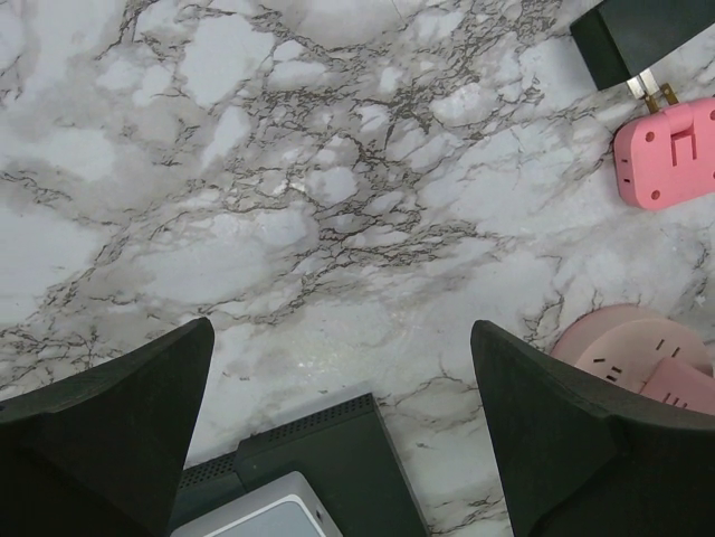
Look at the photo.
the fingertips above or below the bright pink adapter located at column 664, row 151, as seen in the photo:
below
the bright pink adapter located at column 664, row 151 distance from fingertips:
23.7cm
